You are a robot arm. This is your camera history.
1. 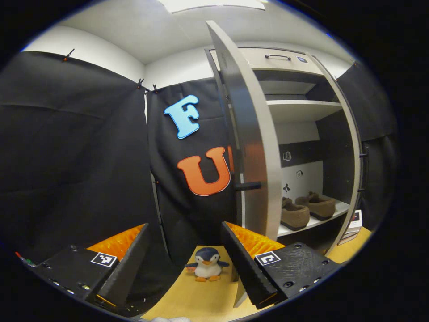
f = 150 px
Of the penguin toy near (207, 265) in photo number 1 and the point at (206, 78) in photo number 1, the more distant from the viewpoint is the point at (206, 78) in photo number 1.
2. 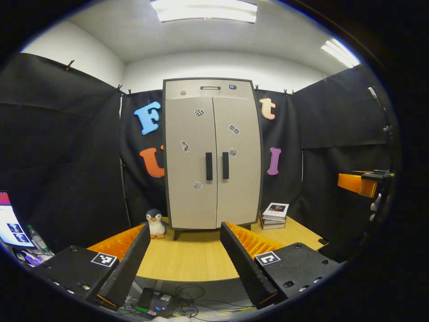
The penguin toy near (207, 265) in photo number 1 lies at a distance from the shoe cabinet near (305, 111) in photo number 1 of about 32.6 inches.
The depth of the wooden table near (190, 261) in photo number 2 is 22.1 inches.
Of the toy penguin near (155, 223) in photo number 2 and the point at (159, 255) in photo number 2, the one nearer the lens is the point at (159, 255) in photo number 2.
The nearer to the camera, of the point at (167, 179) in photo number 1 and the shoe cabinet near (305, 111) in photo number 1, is the shoe cabinet near (305, 111) in photo number 1.
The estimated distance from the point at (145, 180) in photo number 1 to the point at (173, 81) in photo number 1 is 45.7 inches.
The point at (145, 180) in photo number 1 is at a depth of 32.6 inches.
